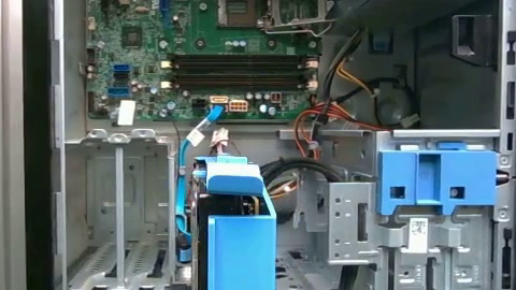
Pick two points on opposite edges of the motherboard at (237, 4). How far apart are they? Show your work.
Physical span: about 24.7 cm
Edges: (87, 1), (329, 6)
Apparent span = sqrt((329 - 87)^2 + (6 - 1)^2) = 242 px
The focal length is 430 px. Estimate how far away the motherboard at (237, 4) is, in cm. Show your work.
Distance from the camera = focal length * physical span / apparent span = 430 * 24.7 / 242 = 43.9 cm
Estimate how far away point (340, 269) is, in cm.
39.7
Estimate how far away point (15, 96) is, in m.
0.47
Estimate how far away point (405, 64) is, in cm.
45.6
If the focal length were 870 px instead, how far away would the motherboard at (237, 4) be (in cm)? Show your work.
Distance from the camera = focal length * physical span / apparent span = 870 * 24.7 / 242 = 88.8 cm
